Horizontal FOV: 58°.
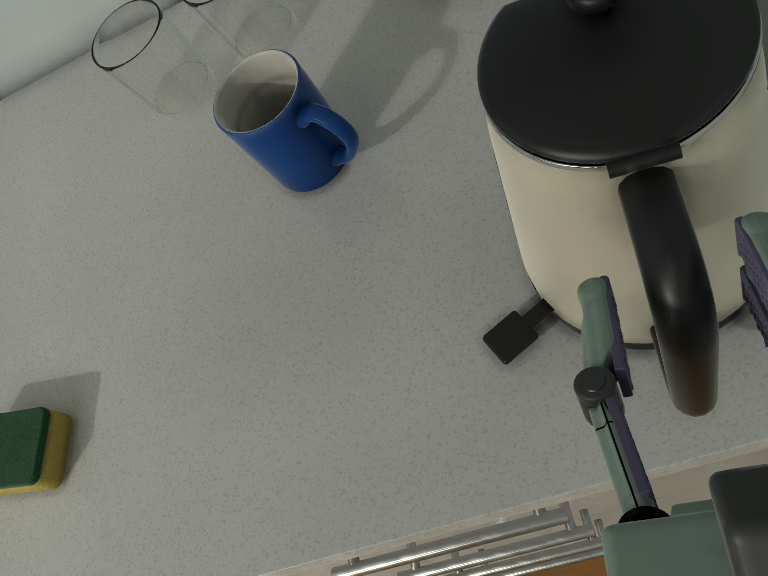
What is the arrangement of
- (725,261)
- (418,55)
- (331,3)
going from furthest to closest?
(331,3) > (418,55) > (725,261)

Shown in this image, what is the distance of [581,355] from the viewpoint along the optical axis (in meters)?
0.460

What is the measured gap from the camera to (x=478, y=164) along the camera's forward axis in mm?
548

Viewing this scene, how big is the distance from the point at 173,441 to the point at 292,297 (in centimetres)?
15.1

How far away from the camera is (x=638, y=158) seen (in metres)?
0.276

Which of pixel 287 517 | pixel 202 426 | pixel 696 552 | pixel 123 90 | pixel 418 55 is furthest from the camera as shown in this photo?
pixel 123 90

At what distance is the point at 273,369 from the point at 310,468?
0.087 metres

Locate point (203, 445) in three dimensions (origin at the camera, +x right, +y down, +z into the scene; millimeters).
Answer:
(-143, 124, 551)

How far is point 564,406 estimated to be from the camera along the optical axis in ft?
1.482

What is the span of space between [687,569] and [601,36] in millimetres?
215

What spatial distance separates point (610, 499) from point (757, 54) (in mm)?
594

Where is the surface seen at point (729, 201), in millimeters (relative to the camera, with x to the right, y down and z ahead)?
(161, -40, 324)

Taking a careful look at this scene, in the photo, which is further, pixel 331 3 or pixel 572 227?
pixel 331 3

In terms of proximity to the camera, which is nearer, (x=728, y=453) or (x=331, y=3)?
(x=728, y=453)

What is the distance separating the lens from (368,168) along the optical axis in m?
0.590

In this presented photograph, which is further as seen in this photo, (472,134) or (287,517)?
(472,134)

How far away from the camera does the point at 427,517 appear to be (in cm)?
46.0

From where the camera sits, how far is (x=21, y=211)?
2.488ft

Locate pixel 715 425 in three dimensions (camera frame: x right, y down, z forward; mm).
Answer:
(196, 81, 413)

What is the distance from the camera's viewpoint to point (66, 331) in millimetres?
660

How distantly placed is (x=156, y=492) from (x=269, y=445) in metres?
0.106

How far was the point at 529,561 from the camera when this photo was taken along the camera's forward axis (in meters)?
0.790

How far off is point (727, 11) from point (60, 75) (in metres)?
0.769
